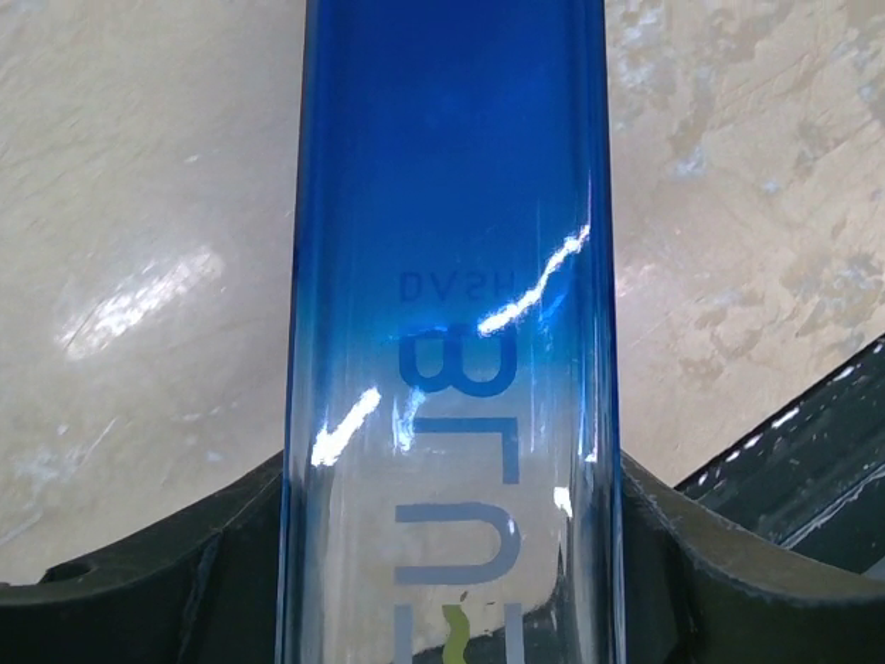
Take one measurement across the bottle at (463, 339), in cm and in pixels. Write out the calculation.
Physical size: about 5.8 cm
Edges: (290, 339), (615, 339)
Size in pixels = 615 - 290 = 325 px
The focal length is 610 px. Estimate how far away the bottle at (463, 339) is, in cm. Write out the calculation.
Depth = focal length * physical size / size in pixels = 610 * 5.8 / 325 = 10.9 cm
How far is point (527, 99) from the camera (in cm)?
11.4
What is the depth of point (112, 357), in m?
0.246
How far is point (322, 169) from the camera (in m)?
0.111
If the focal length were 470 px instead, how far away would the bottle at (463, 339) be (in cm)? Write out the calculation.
Depth = focal length * physical size / size in pixels = 470 * 5.8 / 325 = 8.4 cm
